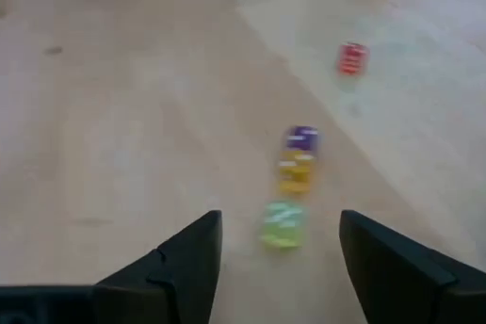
Q1. Would the horizontal pixel coordinate of the centre be larger than that of the tiny red die near (353, 51)?
A: no
B: yes
A1. A

Q2. First claim: the green die near (283, 219) is nearer the camera than the tiny red die near (353, 51). Second claim: the tiny red die near (353, 51) is nearer the camera than the green die near (283, 219). Which is false, the second claim or the first claim?
A: the first claim
B: the second claim
A2. B

Q3. Relative to the tiny red die near (353, 51), is a rightward gripper move in the camera view a move away from or toward it?
A: toward
B: away from
A3. A

Q4. With only the camera's flash lighting them and equally reflective surfaces, which should I tell someone will look dimmer, the green die near (283, 219) or the tiny red die near (353, 51)?
A: the green die
B: the tiny red die
A4. B

